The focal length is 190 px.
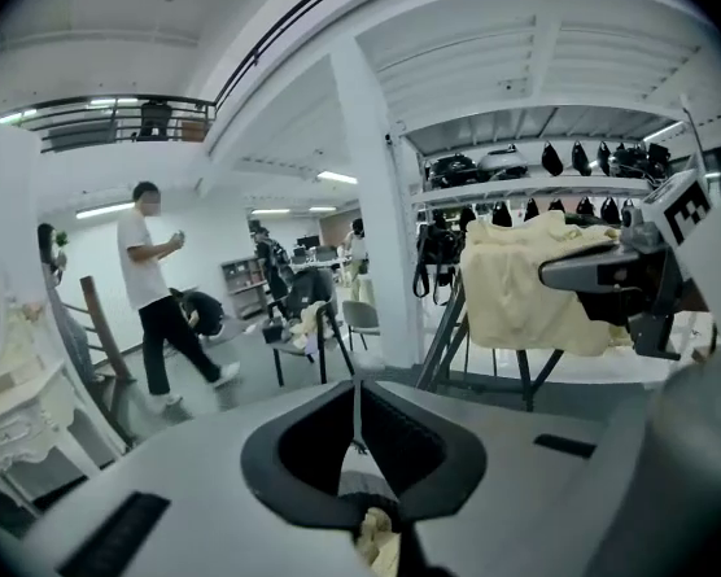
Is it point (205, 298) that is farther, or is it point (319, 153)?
point (319, 153)

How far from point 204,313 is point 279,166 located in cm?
274.6

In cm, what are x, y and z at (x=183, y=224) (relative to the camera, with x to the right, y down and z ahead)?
(-313.1, -112.1, 264.4)

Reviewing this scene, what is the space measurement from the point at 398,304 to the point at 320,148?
300.7 centimetres

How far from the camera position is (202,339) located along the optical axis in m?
2.300

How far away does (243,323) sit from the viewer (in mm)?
2792

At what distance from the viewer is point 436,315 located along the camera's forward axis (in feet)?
4.581

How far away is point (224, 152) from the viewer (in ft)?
5.823

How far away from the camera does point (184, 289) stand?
271.2 cm

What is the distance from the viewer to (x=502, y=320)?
0.326m

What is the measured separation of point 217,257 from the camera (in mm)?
3192

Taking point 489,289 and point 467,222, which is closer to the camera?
point 489,289

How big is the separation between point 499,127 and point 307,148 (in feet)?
9.187

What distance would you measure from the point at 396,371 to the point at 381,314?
17.68 inches

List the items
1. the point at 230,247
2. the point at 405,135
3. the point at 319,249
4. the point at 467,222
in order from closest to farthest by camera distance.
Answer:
the point at 405,135, the point at 467,222, the point at 230,247, the point at 319,249

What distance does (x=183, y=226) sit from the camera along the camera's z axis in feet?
8.676

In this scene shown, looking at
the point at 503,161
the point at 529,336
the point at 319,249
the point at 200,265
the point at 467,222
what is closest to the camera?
the point at 529,336

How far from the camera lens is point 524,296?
0.303 meters

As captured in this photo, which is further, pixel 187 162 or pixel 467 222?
pixel 187 162

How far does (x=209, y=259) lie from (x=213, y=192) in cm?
135.1

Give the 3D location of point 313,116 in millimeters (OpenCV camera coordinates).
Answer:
(-558, -2094, 1867)

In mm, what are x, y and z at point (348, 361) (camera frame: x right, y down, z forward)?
(-85, 511, 1328)

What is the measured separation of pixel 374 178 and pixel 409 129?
0.365 metres
